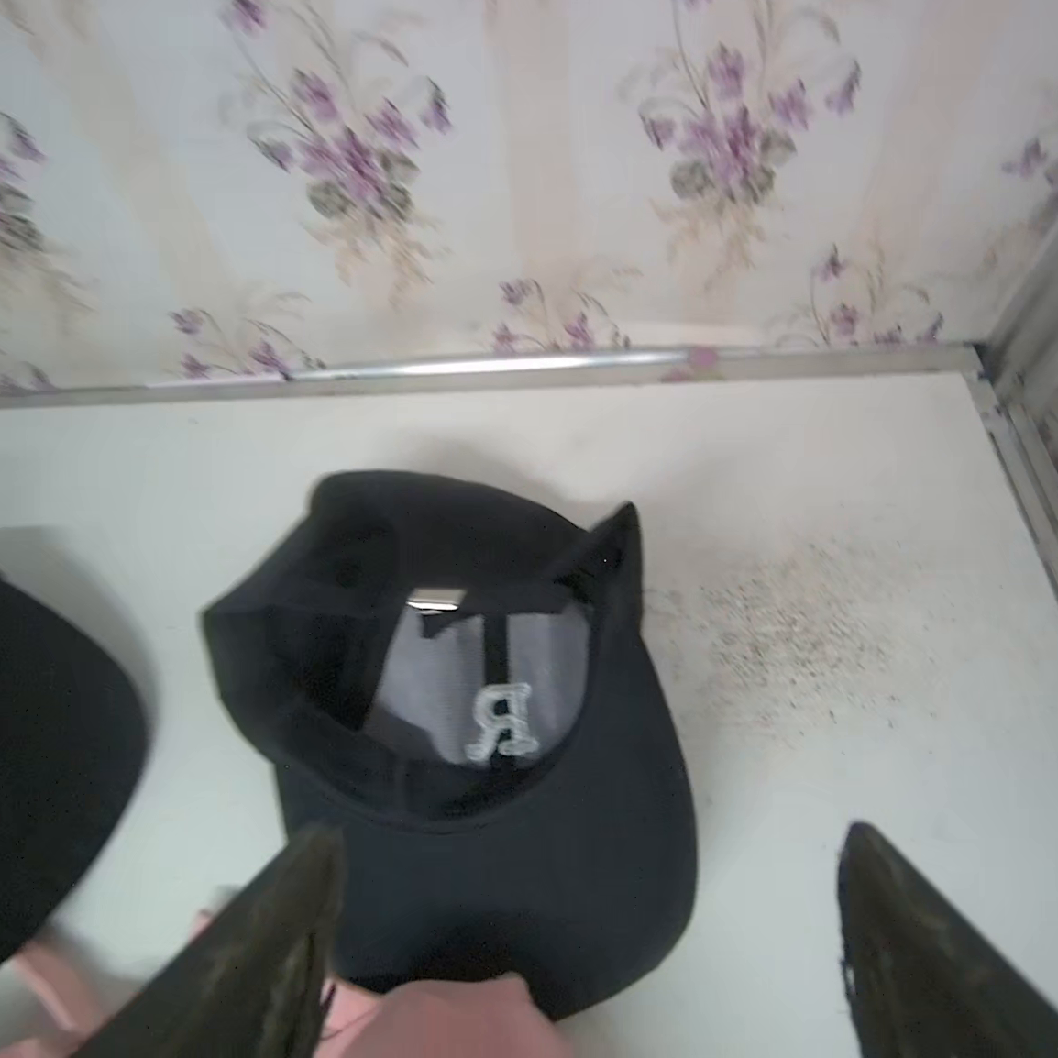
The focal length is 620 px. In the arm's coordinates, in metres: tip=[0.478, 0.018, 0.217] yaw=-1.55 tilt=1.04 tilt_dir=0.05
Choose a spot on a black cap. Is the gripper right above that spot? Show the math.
Black cap: at (523, 842)
Where the gripper would land: (599, 905)
Error right in the picture ≈ -0.031 m
Error up in the picture ≈ 0.021 m
Picture right, in the arm's axes = (cos(yaw), sin(yaw)) = (cos(-1.55), sin(-1.55)) = (0.021, -1.000)
Picture up, in the arm's axes = (-sin(yaw), cos(yaw)) = (1.000, 0.021)
Move = error right × picture right + error up × picture up = -0.031 × (0.021, -1.000) + 0.021 × (1.000, 0.021) = (0.020, 0.031) m
Goal = tip + move = (0.478, 0.018) + (0.020, 0.031) = (0.498, 0.049) m
Distance to move = √(0.020² + 0.031²) = 0.037 m
Lined up (within 0.02 m)? 0.037 ≥ 0.02, so no
